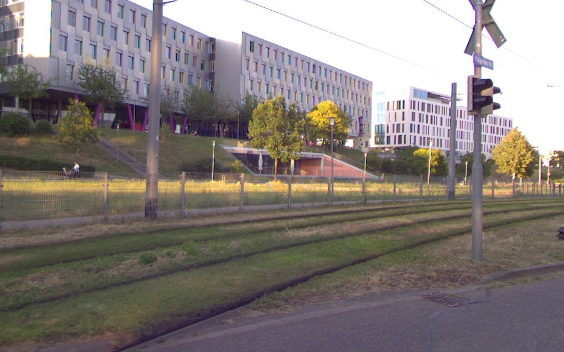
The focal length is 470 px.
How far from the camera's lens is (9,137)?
48.4m

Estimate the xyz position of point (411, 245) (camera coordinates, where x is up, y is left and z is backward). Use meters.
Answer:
(-1.26, -2.40, -9.30)

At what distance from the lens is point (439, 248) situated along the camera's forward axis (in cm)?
929

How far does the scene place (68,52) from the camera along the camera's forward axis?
64.2m

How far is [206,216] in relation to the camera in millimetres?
12653

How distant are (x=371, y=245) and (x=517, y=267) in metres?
2.35

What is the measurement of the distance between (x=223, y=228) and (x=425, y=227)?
17.2 feet

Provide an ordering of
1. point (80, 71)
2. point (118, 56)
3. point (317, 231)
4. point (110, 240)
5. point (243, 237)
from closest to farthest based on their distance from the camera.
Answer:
point (110, 240) < point (243, 237) < point (317, 231) < point (80, 71) < point (118, 56)

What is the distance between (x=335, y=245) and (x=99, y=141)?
53343 millimetres

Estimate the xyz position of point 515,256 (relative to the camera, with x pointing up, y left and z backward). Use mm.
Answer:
(-1304, -3935, -8592)

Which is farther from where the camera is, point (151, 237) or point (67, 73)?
point (67, 73)

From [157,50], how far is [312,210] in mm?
7019

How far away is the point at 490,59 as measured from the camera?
8.64 m

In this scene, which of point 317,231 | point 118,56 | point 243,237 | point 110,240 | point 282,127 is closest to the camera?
point 110,240

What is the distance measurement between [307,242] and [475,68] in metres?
4.10

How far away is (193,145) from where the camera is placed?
2599 inches

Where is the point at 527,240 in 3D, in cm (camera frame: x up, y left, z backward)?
(-131, -517, -1076)

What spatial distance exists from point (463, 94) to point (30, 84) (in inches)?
2459

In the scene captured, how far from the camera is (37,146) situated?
4885cm

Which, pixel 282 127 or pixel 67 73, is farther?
pixel 67 73

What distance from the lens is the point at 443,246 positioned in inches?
380

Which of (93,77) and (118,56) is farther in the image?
(118,56)

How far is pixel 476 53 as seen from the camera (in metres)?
8.16
